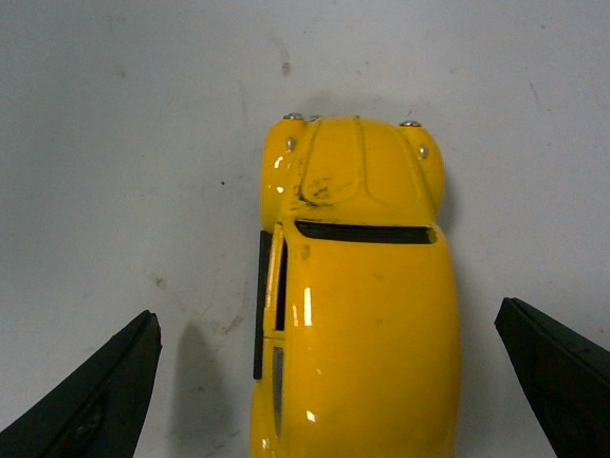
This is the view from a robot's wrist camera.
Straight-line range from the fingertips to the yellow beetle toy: 0.021m.
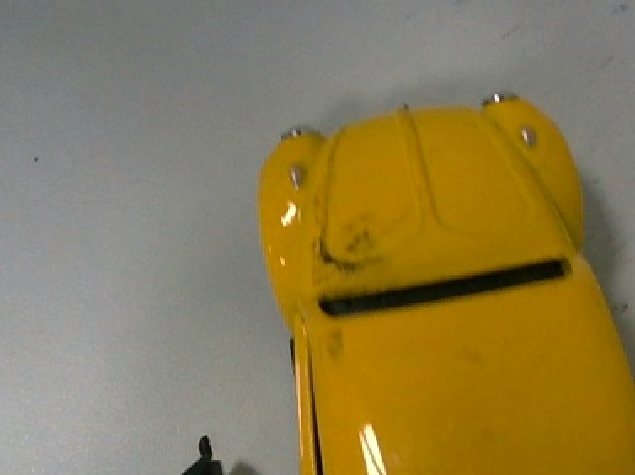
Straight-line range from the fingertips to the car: 0.023m.
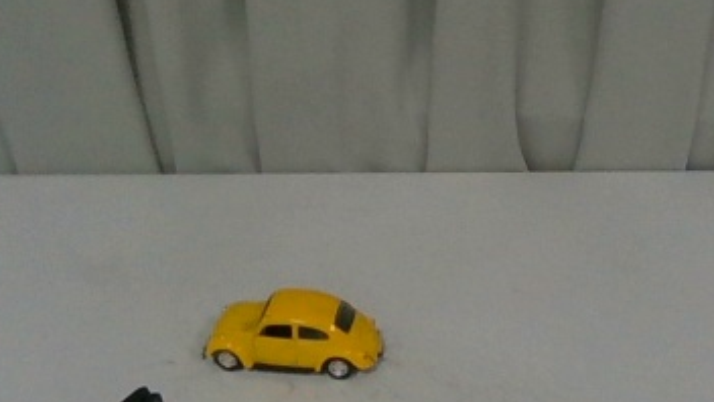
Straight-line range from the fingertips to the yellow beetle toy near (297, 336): 0.370m.
